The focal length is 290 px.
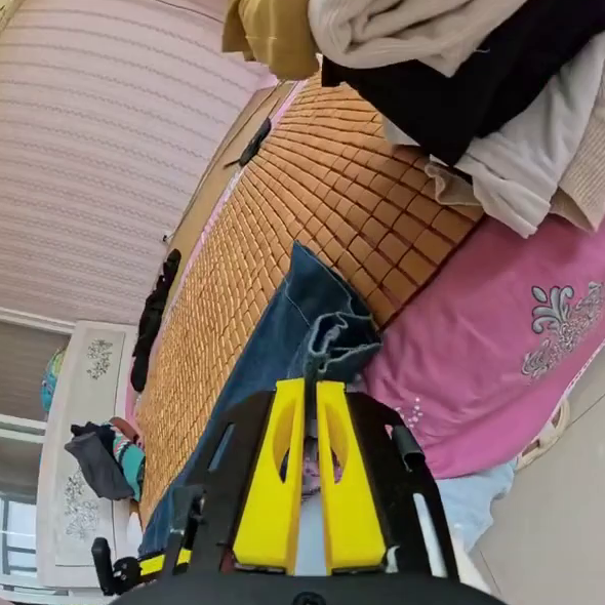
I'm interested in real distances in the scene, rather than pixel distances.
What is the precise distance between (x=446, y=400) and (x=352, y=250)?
188mm

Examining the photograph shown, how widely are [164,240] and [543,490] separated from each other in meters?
2.279

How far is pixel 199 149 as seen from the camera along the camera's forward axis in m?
1.678

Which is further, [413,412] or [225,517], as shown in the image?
[413,412]

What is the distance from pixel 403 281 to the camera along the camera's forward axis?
0.825 ft

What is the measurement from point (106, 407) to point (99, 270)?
977 mm

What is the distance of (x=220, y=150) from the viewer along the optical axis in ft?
4.963

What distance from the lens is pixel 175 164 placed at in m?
1.679

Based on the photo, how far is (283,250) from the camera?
451mm

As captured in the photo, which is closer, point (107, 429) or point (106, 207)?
point (107, 429)

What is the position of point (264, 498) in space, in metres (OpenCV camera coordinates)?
(-0.010, 0.048, 0.061)

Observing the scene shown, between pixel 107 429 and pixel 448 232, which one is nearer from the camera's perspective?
pixel 448 232

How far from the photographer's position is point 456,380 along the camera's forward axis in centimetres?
20.2

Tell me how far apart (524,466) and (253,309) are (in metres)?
0.635

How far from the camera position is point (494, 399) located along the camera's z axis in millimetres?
207

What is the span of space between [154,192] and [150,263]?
20.19 inches

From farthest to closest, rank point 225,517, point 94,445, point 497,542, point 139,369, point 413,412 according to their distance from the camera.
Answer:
point 139,369, point 94,445, point 497,542, point 413,412, point 225,517

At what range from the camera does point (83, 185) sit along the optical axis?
1509 mm

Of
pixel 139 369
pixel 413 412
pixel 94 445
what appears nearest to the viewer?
pixel 413 412

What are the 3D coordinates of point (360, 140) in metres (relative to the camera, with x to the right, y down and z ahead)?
(0.078, -0.236, 0.391)

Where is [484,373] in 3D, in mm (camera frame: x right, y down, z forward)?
(143, 48, 194)

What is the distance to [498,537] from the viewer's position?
38.6 centimetres

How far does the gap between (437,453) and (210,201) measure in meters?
1.212
